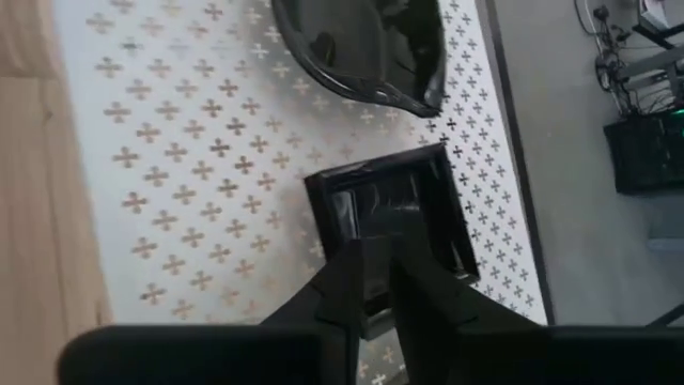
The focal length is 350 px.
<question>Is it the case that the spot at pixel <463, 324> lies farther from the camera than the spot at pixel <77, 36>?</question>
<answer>no</answer>
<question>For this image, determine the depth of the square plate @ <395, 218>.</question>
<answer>around 14.9cm</answer>
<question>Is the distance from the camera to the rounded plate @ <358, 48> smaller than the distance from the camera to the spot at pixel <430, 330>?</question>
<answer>no</answer>
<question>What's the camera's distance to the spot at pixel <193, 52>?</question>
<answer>around 13.5cm</answer>
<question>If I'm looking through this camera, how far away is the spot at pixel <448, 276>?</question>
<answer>around 7.9cm</answer>
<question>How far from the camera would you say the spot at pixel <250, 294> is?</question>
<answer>around 13.5cm</answer>
